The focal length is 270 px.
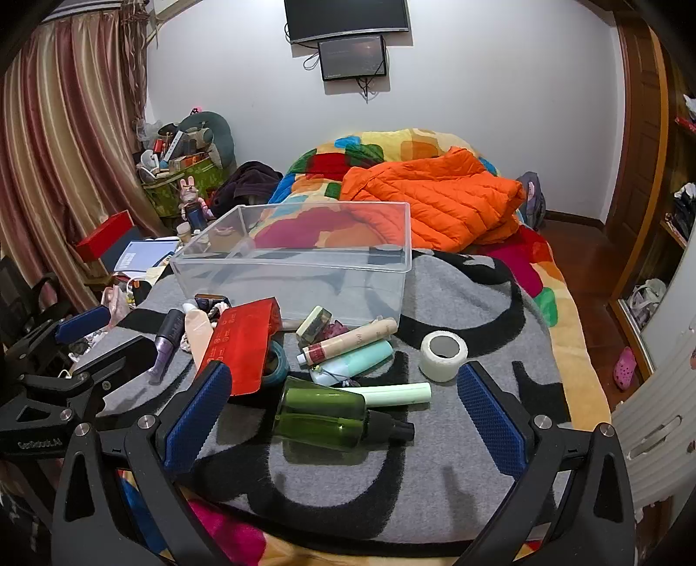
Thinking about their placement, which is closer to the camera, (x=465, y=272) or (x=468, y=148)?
(x=465, y=272)

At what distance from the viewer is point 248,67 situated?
129.4 cm

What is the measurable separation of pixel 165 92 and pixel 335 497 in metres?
2.562

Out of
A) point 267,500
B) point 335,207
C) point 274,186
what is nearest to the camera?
point 267,500

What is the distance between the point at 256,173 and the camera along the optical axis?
1.005 m

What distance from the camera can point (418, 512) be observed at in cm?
11.9

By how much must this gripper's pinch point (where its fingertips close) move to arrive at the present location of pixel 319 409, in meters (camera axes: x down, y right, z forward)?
(0.035, -0.015, 0.019)

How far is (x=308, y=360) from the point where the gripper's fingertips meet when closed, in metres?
0.082

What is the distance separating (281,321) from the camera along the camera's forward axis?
0.258 metres

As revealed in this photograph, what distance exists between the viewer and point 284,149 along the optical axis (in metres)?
1.704

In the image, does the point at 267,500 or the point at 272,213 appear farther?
the point at 272,213

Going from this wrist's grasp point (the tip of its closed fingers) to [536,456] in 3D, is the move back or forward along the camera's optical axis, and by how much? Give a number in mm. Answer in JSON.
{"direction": "back", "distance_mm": 83}

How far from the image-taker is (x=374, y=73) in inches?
47.85

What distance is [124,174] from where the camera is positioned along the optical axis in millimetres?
1278

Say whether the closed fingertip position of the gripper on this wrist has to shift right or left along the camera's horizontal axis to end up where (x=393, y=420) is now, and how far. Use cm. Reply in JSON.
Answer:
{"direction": "right", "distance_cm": 3.3}

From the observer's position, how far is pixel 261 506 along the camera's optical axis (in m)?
0.126

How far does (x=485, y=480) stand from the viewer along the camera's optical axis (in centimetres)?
12.8

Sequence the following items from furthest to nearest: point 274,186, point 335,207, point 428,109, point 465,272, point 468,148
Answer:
point 428,109 → point 274,186 → point 468,148 → point 335,207 → point 465,272

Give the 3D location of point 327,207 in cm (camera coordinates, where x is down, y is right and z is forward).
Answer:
(-11.1, -2.0, 35.2)

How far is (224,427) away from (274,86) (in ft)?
6.366

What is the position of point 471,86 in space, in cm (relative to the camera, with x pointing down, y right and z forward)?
(-126.8, 81.1, 118.5)

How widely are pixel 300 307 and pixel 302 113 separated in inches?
68.83

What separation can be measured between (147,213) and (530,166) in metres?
2.786

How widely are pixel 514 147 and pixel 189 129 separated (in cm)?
231.5

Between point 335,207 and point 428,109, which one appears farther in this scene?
point 428,109

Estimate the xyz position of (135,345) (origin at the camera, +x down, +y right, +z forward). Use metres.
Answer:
(0.029, -0.108, 0.107)

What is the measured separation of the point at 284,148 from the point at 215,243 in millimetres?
1680
